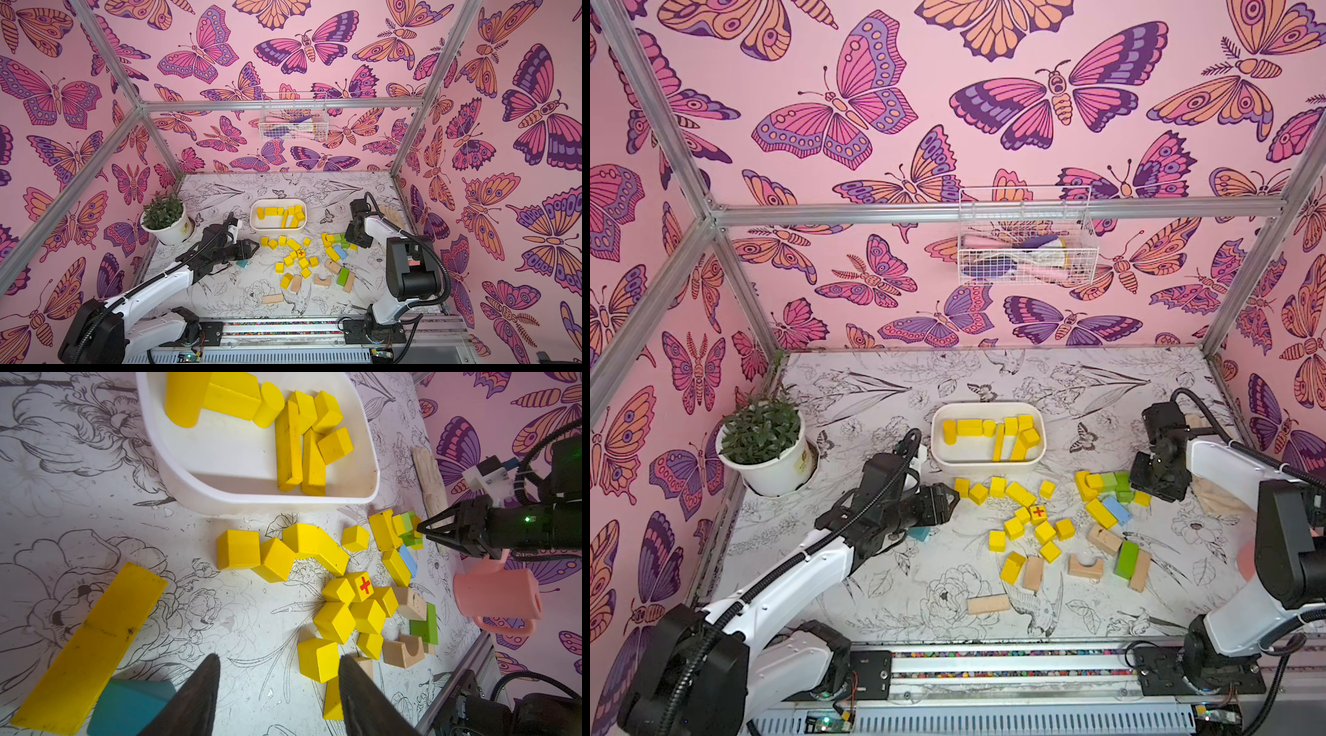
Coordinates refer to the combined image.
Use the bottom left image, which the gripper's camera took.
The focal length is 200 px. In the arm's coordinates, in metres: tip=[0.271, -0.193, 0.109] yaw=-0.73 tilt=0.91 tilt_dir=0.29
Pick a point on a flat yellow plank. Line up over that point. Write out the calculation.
Flat yellow plank: pixel (90, 649)
Where the gripper would land: (215, 641)
Gap right in the image ≈ -0.080 m
Gap up in the image ≈ 0.002 m
Image right, in the arm's axes = (cos(yaw), sin(yaw)) = (cos(-0.73), sin(-0.73)) = (0.745, -0.667)
Image up, in the arm's axes = (-sin(yaw), cos(yaw)) = (0.667, 0.745)
Move = gap right × image right + gap up × image up = -0.080 × (0.745, -0.667) + 0.002 × (0.667, 0.745) = (-0.058, 0.055) m
Target = tip + move = (0.271, -0.193) + (-0.058, 0.055) = (0.213, -0.138) m
Distance to move = √((-0.058)² + 0.055²) = 0.080 m
Lined up already (within 0.02 m)? 0.080 ≥ 0.02, so no
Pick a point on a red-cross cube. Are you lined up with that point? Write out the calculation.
Red-cross cube: pixel (364, 586)
Where the gripper would land: (215, 641)
Gap right in the image ≈ 0.170 m
Gap up in the image ≈ 0.049 m
Image right, in the arm's axes = (cos(yaw), sin(yaw)) = (cos(-0.73), sin(-0.73)) = (0.745, -0.667)
Image up, in the arm's axes = (-sin(yaw), cos(yaw)) = (0.667, 0.745)
Move = gap right × image right + gap up × image up = 0.170 × (0.745, -0.667) + 0.049 × (0.667, 0.745) = (0.159, -0.077) m
Target = tip + move = (0.271, -0.193) + (0.159, -0.077) = (0.430, -0.270) m
Distance to move = √(0.159² + (-0.077)²) = 0.177 m
Lined up (within 0.02 m)? 0.177 ≥ 0.02, so no
